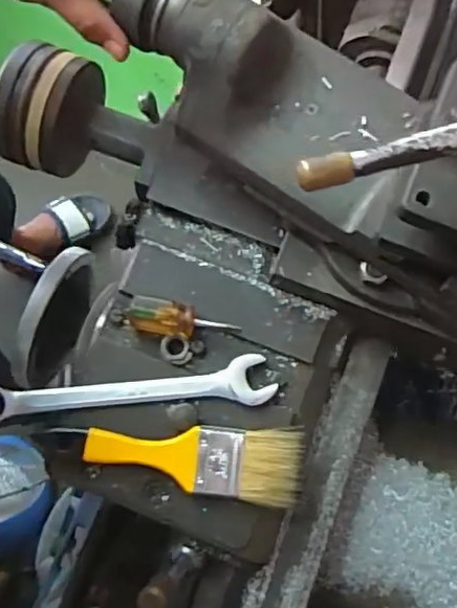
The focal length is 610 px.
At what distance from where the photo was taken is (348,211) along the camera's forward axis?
0.397 metres

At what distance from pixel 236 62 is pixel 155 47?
61mm

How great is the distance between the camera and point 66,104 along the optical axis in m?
0.479

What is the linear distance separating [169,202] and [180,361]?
0.414 ft

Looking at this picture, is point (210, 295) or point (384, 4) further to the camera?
point (384, 4)

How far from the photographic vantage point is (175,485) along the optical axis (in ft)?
1.461

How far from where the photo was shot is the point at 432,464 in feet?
1.846

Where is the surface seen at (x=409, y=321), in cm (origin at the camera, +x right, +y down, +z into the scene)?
(13.0, 1.3, 44.3)

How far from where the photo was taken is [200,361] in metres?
0.468

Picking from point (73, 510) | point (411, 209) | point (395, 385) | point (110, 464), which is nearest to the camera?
point (411, 209)

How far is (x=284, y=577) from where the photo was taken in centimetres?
47.3

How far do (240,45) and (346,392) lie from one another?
11.04 inches

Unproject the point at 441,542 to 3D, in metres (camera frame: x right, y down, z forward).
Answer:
(0.184, 0.207, 0.534)

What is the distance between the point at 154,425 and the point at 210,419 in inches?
1.63

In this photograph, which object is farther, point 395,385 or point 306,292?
point 395,385

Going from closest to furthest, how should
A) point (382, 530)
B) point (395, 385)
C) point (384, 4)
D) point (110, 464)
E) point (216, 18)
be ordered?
1. point (216, 18)
2. point (110, 464)
3. point (382, 530)
4. point (384, 4)
5. point (395, 385)

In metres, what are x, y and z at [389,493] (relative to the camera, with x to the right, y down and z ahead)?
(0.142, 0.167, 0.543)

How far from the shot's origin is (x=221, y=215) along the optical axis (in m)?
0.480

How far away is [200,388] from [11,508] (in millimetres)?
677

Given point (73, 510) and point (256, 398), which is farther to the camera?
point (73, 510)

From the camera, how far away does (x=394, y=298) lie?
429 millimetres

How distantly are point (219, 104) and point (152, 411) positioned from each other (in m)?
0.226

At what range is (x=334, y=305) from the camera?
47.4 cm
